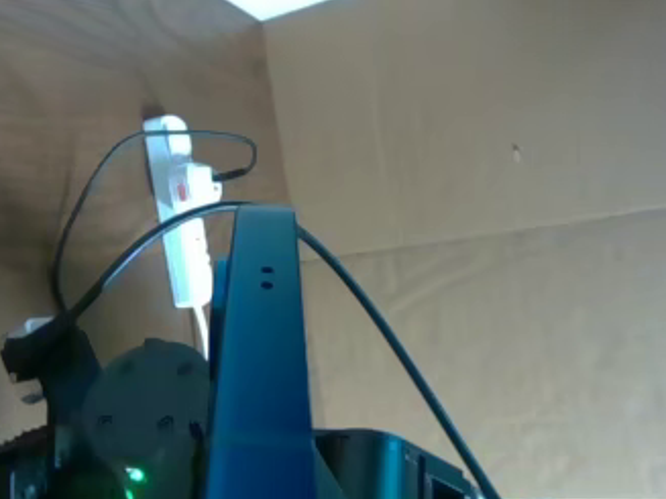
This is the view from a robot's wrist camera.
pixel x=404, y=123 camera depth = 103.3cm.
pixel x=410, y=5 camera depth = 100.7cm.
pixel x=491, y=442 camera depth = 105.2cm.
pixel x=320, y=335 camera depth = 111.8cm.
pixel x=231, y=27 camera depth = 98.0cm.
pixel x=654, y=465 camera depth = 98.3cm.
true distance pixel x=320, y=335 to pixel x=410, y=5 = 53.9cm.
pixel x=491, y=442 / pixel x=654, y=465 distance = 21.5cm.
